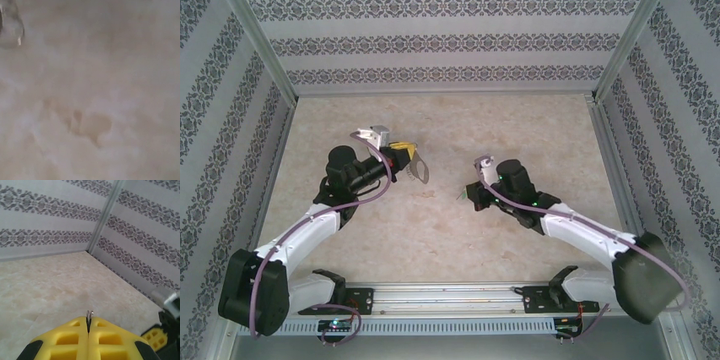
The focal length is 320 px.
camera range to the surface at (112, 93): 27.6 cm
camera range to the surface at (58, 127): 27.8 cm
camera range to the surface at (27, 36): 35.7 cm
